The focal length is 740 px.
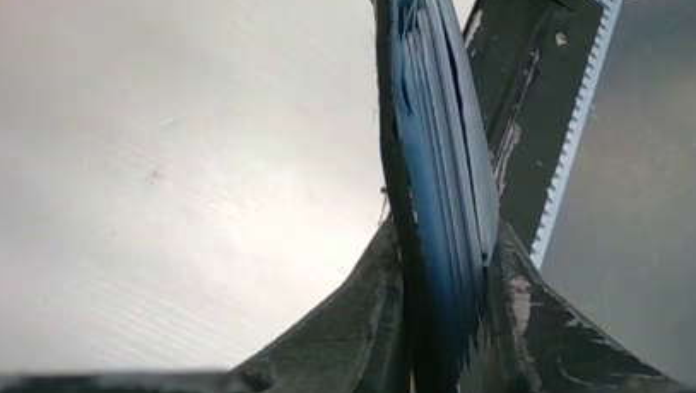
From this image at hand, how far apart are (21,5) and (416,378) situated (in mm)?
376

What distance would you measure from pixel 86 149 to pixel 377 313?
358mm

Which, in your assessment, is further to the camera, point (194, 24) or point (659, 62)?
point (659, 62)

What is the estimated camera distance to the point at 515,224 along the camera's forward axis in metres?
0.542

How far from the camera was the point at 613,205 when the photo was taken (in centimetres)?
59.3

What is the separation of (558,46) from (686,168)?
17.7cm

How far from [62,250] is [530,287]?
1.155 feet

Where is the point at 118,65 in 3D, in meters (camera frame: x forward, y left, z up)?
(0.435, 0.127, 0.075)

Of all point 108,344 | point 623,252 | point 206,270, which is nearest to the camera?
point 108,344

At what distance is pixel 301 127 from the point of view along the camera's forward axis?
480 millimetres

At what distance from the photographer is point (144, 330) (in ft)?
1.391

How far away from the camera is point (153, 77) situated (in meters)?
0.443

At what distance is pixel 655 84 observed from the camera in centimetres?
63.9

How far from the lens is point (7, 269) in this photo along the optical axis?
0.400 metres

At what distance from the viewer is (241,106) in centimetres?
46.4

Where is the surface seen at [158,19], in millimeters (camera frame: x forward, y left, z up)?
(448, 109, 105)

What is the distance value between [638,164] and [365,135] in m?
0.266

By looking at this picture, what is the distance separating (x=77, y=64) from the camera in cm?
42.5

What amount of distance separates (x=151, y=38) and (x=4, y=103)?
0.278ft

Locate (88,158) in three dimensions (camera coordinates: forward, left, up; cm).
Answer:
(42.2, 13.8, 2.2)

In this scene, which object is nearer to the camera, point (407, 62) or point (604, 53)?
point (407, 62)

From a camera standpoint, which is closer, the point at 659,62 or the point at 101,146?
the point at 101,146

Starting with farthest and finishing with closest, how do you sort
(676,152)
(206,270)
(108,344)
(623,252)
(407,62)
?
(676,152) > (623,252) > (206,270) > (108,344) > (407,62)
